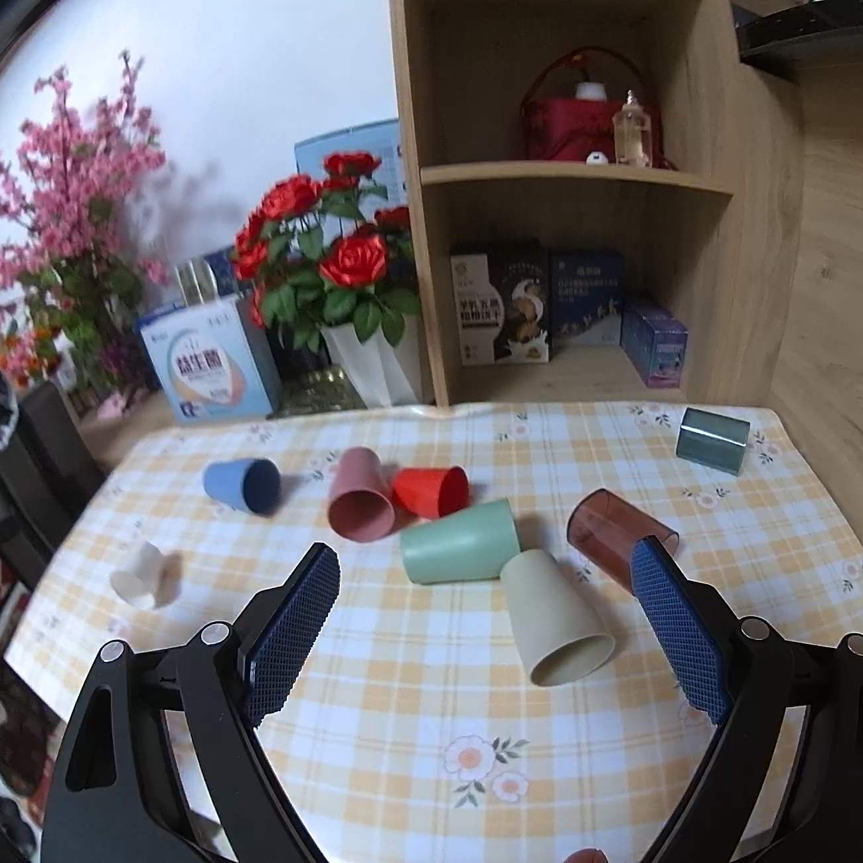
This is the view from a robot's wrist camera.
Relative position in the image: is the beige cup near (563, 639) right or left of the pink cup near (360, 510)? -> Right
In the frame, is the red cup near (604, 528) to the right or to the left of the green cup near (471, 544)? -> Right
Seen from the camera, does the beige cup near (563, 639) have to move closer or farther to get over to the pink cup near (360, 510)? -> Farther
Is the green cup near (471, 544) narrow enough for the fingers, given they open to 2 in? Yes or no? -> No
